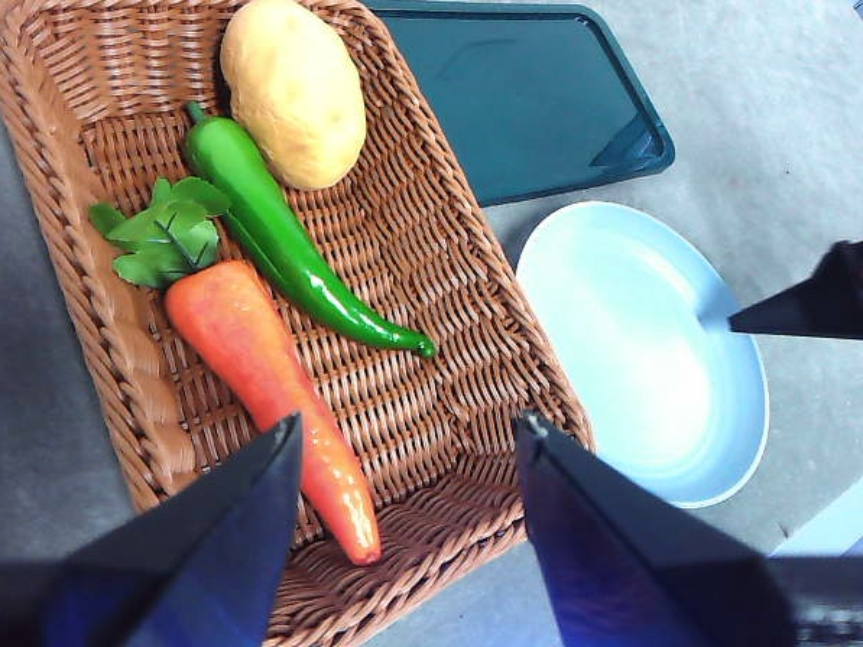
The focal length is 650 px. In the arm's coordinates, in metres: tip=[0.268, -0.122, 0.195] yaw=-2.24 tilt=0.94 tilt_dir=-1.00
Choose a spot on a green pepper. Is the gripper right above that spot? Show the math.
Green pepper: pixel (221, 152)
Going straight down, the gripper lands at: (237, 561)
Error right in the image ~ -0.038 m
Error up in the image ~ 0.174 m
Image right, in the arm's axes = (cos(yaw), sin(yaw)) = (cos(-2.24), sin(-2.24)) = (-0.620, -0.784)
Image up, in the arm's axes = (-sin(yaw), cos(yaw)) = (0.784, -0.620)
Move = error right * image right + error up * image up = -0.038 * (-0.620, -0.784) + 0.174 * (0.784, -0.620) = (0.160, -0.078) m
Target = tip + move = (0.268, -0.122) + (0.160, -0.078) = (0.428, -0.200) m
Distance to move = sqrt(0.160**2 + (-0.078)**2) = 0.178 m
Lined up (within 0.02 m)? 0.178 >= 0.02, so no
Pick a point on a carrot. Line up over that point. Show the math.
Carrot: pixel (221, 311)
Going straight down, the gripper lands at: (237, 561)
Error right in the image ~ -0.027 m
Error up in the image ~ 0.088 m
Image right, in the arm's axes = (cos(yaw), sin(yaw)) = (cos(-2.24), sin(-2.24)) = (-0.620, -0.784)
Image up, in the arm's axes = (-sin(yaw), cos(yaw)) = (0.784, -0.620)
Move = error right * image right + error up * image up = -0.027 * (-0.620, -0.784) + 0.088 * (0.784, -0.620) = (0.086, -0.033) m
Target = tip + move = (0.268, -0.122) + (0.086, -0.033) = (0.354, -0.155) m
Distance to move = sqrt(0.086**2 + (-0.033)**2) = 0.092 m
Lined up before the move (within 0.02 m)? 0.092 >= 0.02, so no
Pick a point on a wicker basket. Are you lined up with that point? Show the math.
Wicker basket: pixel (97, 62)
Going straight down, the gripper lands at: (237, 561)
Error right in the image ~ -0.100 m
Error up in the image ~ 0.212 m
Image right, in the arm's axes = (cos(yaw), sin(yaw)) = (cos(-2.24), sin(-2.24)) = (-0.620, -0.784)
Image up, in the arm's axes = (-sin(yaw), cos(yaw)) = (0.784, -0.620)
Move = error right * image right + error up * image up = -0.100 * (-0.620, -0.784) + 0.212 * (0.784, -0.620) = (0.228, -0.053) m
Target = tip + move = (0.268, -0.122) + (0.228, -0.053) = (0.496, -0.175) m
Distance to move = sqrt(0.228**2 + (-0.053)**2) = 0.234 m
Lined up (within 0.02 m)? 0.234 >= 0.02, so no
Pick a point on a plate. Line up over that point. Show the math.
Plate: pixel (633, 308)
Going straight down, the gripper lands at: (237, 561)
Error right in the image ~ 0.246 m
Error up in the image ~ 0.173 m
Image right, in the arm's axes = (cos(yaw), sin(yaw)) = (cos(-2.24), sin(-2.24)) = (-0.620, -0.784)
Image up, in the arm's axes = (-sin(yaw), cos(yaw)) = (0.784, -0.620)
Move = error right * image right + error up * image up = 0.246 * (-0.620, -0.784) + 0.173 * (0.784, -0.620) = (-0.017, -0.300) m
Target = tip + move = (0.268, -0.122) + (-0.017, -0.300) = (0.251, -0.422) m
Distance to move = sqrt((-0.017)**2 + (-0.300)**2) = 0.300 m
Lined up before the move (within 0.02 m)? 0.300 >= 0.02, so no
